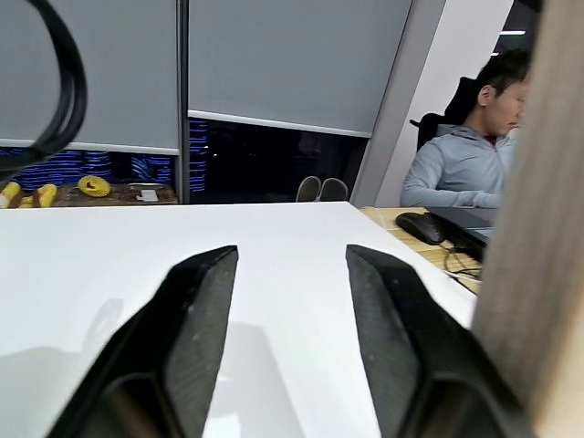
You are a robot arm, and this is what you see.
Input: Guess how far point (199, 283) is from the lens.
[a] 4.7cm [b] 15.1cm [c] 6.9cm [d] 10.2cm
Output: c
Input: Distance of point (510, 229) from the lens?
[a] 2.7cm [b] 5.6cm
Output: b
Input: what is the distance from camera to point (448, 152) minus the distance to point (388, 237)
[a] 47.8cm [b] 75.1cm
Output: a
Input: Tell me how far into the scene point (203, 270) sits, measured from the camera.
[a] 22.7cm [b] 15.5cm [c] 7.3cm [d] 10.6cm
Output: c
